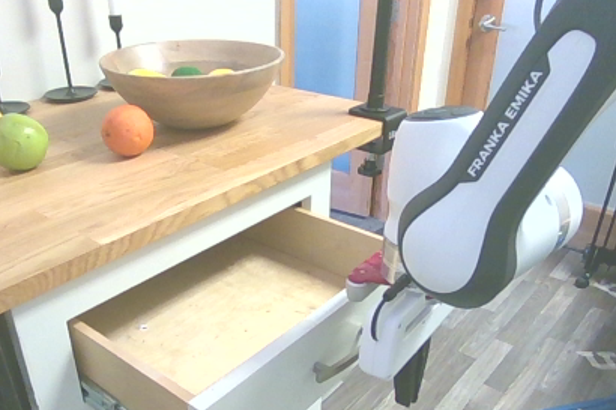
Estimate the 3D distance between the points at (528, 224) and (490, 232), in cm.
2.8
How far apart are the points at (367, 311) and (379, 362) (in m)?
0.05
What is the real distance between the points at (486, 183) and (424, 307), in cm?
22.7
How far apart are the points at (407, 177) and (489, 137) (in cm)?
14.0
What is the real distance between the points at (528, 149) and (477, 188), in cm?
4.3
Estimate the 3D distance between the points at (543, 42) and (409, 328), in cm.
30.7
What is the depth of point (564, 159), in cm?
38.5
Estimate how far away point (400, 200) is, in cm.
55.9
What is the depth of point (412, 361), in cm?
64.3
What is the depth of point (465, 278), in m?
0.44
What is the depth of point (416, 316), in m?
0.60
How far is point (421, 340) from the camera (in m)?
0.63
